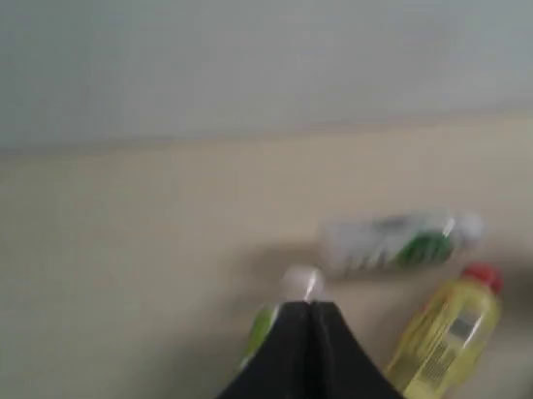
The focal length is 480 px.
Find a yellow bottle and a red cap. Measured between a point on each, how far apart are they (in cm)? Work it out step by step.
Yellow bottle: pixel (442, 343), depth ≈ 43.7 cm
Red cap: pixel (481, 271), depth ≈ 53.1 cm
Gap in the image plane ≈ 8.8 cm
Depth gap = 53.1 − 43.7 = 9.4 cm
Distance = √(gap in the image plane² + depth gap²) = √(8.8² + 9.4²) = 12.9 cm
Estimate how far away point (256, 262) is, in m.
0.538
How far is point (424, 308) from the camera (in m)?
0.493
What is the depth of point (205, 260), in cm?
53.0
